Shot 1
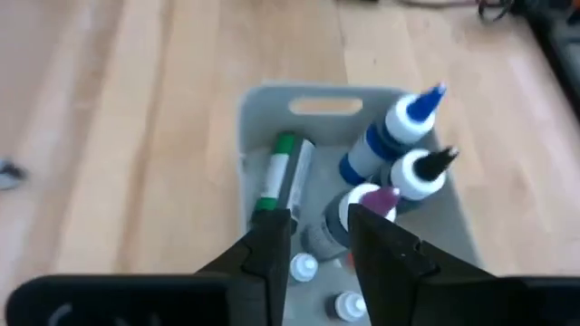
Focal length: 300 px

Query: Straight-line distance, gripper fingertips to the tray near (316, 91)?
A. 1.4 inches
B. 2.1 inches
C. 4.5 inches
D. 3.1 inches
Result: C. 4.5 inches
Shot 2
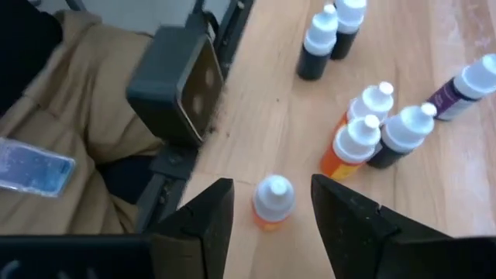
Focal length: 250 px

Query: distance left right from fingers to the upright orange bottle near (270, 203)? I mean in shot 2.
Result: 0.1 inches to the left
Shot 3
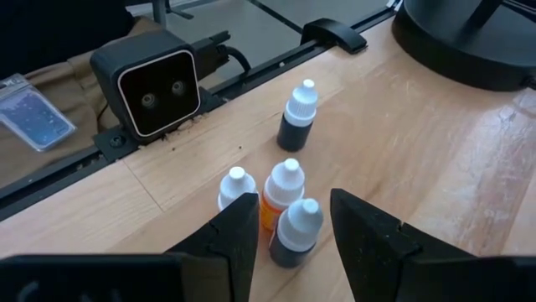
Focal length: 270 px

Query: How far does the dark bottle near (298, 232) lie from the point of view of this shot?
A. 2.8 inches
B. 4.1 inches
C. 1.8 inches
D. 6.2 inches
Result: B. 4.1 inches
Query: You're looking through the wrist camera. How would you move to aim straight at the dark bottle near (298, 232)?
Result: 0.0 inches to the right, then 0.4 inches down
